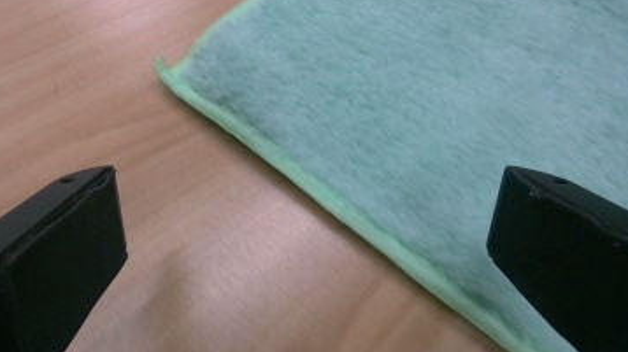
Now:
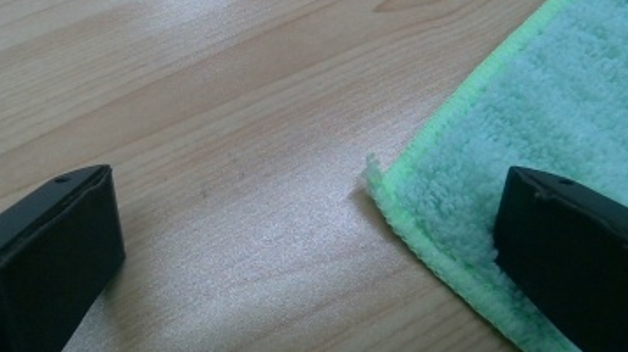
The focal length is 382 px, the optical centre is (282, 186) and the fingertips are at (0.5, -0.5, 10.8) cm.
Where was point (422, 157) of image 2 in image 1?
[203, 50]
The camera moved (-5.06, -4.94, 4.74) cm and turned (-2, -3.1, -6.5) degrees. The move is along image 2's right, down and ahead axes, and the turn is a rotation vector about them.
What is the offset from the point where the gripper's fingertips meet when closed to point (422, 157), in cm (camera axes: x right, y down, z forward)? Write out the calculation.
Match in image 1: (203, 50)
Lens distortion: small
Without the rotation = (203, 50) rotated by (2, 3.1, 6.5) degrees = (240, 29)
Disparity in x = 240 - 422 = -182 px
Pixels from centre = 240 - 282 = -42 px
Depth = (focal length · move right - pixels from centre · move ahead) / disparity = (382 · (-5.06) - (-42) · 4.74) / (-182) = (-1932.92 - (-199.08)) / (-182) = -1733.84 / (-182) = 9.5 cm
Right of the camera = (x - centre x) · depth / focal length = (422 - 282) · 9.5 / 382 = 3.5 cm
Down from the camera = (y - centre y) · depth / focal length = (157 - 186) · 9.5 / 382 = -0.7 cm
From the fingertips = (right, down, depth) - fingertips = (3.5, -0.7, 9.5) - (0.5, -0.5, 10.8) = (3.0, -0.2, -1.3) cm
Is that point where the fingertips would close? maybe
